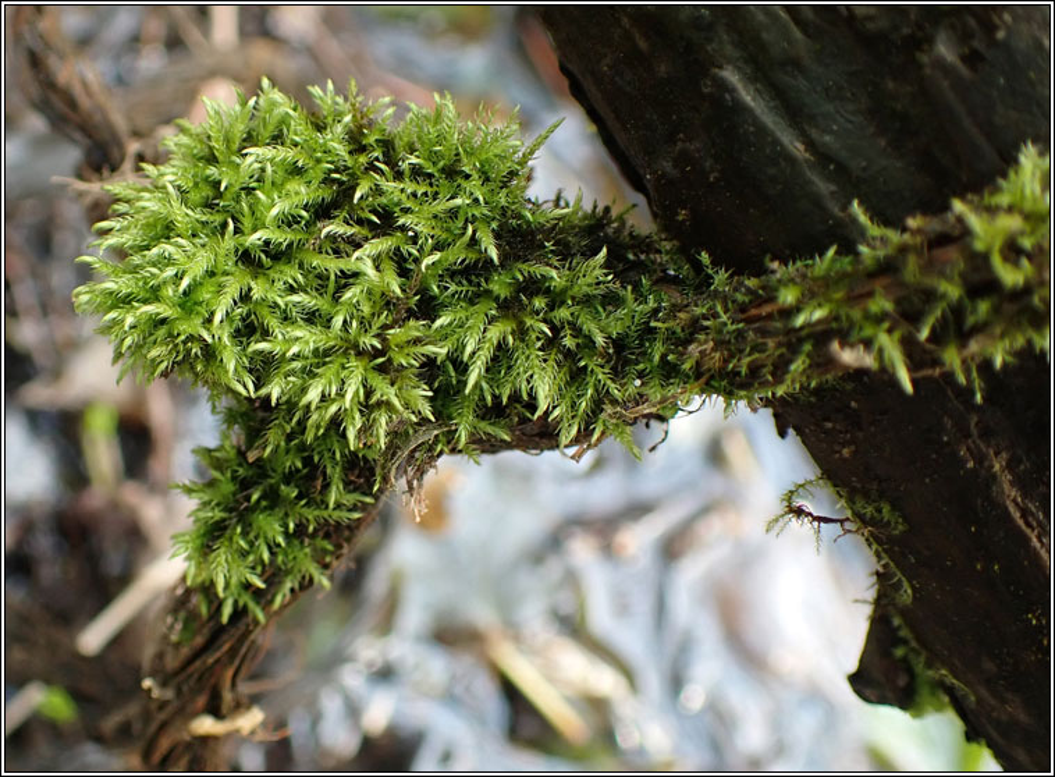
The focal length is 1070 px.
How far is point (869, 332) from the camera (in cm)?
11.6
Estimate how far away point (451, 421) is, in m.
0.13
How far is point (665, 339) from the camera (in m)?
0.13
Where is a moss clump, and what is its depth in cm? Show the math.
Position in the image: (363, 312)
Endpoints: (100, 329), (664, 295)
Size in the image = √((664 − 100)² + (329 − 295)²) = 565 px
Actual size ≈ 7.0 cm
Depth = focal length × actual size / size in the image = 1070 × 7.0 / 565 = 13.3 cm
